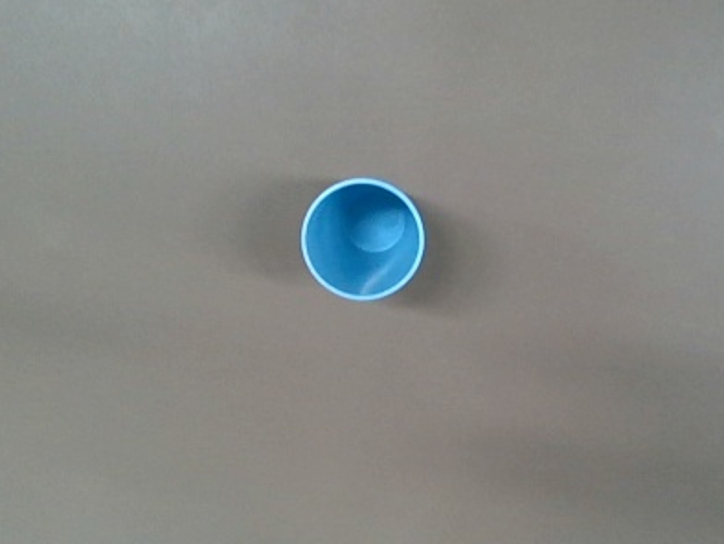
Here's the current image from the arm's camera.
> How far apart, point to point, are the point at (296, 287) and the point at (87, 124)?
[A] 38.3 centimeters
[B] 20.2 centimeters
[B] 20.2 centimeters
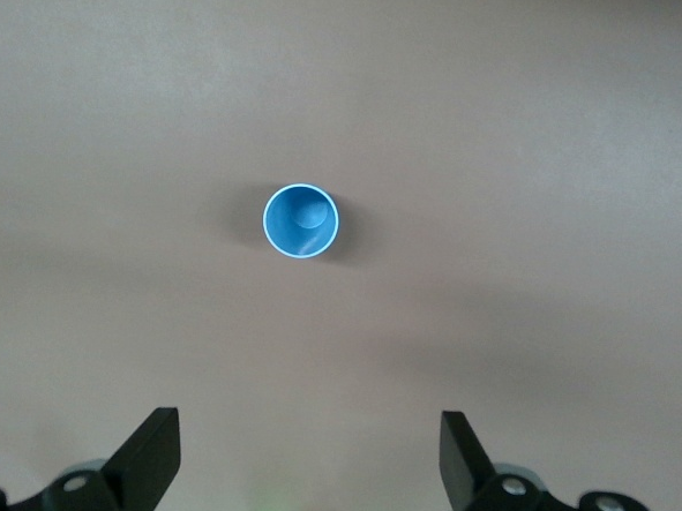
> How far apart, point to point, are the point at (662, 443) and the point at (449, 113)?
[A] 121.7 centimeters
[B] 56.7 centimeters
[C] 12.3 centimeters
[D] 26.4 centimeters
[B] 56.7 centimeters
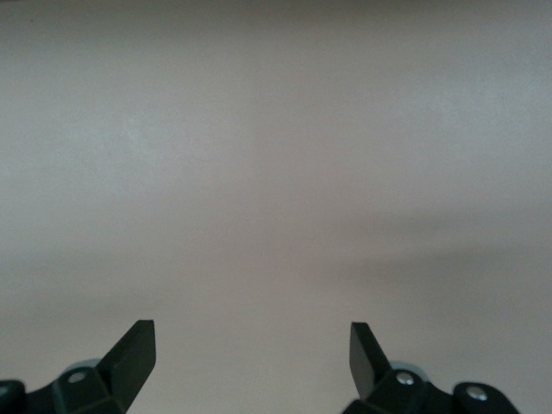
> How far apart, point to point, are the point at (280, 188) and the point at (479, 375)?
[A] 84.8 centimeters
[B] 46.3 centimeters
[B] 46.3 centimeters
